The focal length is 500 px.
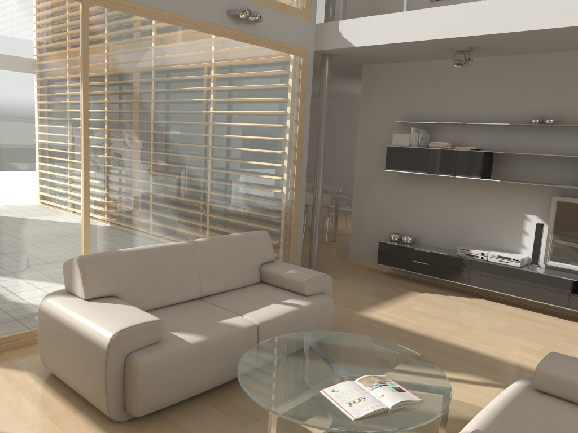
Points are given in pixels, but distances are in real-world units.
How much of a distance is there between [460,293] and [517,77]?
249 centimetres

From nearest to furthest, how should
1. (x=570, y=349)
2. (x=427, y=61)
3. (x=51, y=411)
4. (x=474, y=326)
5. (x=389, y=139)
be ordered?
1. (x=51, y=411)
2. (x=570, y=349)
3. (x=474, y=326)
4. (x=427, y=61)
5. (x=389, y=139)

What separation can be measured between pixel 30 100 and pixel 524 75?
4.77m

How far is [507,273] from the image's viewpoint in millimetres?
5336

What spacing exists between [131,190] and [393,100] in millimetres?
3647

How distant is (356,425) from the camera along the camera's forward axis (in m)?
2.32

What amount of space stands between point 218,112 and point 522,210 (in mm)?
3433

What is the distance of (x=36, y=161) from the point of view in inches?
146

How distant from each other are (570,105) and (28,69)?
4.96 m

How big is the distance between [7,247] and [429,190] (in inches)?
181

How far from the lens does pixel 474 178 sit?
550cm

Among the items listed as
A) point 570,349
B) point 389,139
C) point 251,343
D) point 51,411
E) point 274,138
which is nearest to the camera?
point 51,411

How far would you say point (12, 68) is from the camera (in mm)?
3494

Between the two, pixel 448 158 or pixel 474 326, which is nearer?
pixel 474 326

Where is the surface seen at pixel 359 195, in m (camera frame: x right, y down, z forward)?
(0.97, -0.29, 6.86)

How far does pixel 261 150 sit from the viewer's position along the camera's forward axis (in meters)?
5.40

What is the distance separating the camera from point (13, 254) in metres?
3.68

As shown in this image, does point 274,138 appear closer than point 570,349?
No

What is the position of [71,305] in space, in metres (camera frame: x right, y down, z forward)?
(-1.36, 0.56, 3.13)

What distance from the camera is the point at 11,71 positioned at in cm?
349

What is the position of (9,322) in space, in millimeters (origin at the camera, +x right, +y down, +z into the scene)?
(-2077, 787, 3724)

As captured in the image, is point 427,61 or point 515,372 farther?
point 427,61

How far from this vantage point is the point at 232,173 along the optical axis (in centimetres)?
514
